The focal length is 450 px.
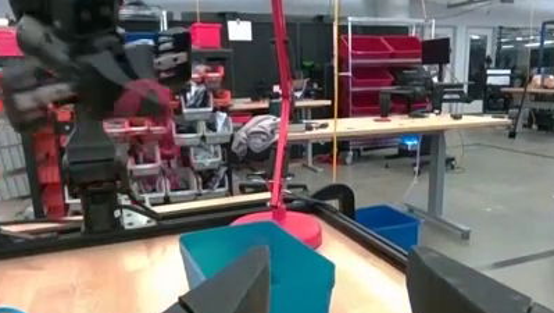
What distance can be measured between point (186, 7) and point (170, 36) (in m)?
4.83

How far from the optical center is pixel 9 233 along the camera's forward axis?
0.70 m

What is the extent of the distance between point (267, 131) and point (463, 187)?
7.554 ft

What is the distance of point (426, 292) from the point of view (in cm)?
9.1

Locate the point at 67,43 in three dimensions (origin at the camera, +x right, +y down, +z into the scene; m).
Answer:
(-0.184, -0.098, 0.410)

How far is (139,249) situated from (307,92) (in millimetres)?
3159

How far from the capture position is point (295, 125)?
255.8 centimetres

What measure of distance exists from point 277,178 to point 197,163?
5.522 feet

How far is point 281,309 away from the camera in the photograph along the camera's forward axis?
1.363ft

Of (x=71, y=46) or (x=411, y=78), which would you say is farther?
(x=411, y=78)

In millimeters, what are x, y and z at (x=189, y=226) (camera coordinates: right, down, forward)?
(-145, 117, 755)

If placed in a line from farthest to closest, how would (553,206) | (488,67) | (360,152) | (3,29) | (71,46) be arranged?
(488,67)
(360,152)
(553,206)
(3,29)
(71,46)

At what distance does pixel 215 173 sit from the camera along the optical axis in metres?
2.41

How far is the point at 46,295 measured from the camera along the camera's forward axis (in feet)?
1.81

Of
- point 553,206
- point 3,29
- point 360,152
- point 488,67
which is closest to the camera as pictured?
point 3,29

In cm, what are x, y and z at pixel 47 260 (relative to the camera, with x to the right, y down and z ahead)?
(-33.4, 15.3, 66.1)

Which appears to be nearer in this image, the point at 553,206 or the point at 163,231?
the point at 163,231

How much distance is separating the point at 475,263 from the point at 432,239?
15.39 inches

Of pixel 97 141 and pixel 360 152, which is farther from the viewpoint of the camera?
pixel 360 152

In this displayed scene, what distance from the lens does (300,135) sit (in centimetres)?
237.2

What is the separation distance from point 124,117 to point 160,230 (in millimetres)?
380

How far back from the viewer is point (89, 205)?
0.71m

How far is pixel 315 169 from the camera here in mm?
4158
